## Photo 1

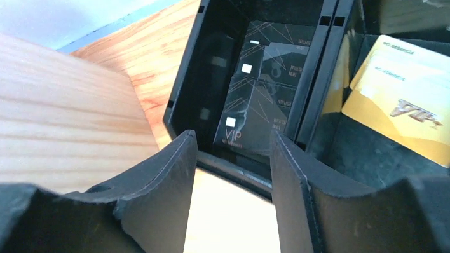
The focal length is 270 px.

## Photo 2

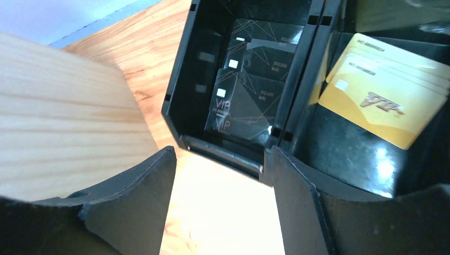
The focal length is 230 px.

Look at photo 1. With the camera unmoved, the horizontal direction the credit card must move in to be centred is left.
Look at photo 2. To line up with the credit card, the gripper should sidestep right.
